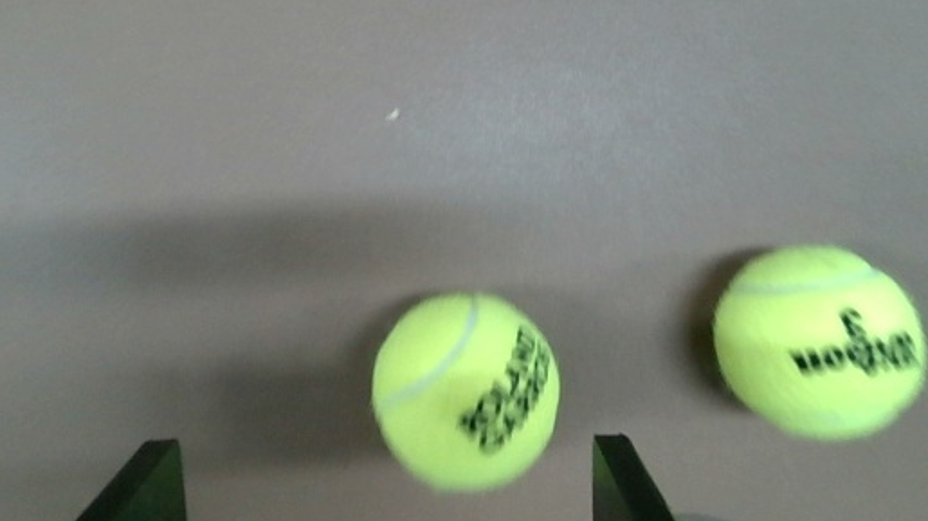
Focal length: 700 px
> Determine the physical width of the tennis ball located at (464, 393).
6.4 cm
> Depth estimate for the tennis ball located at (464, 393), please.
22.7 cm
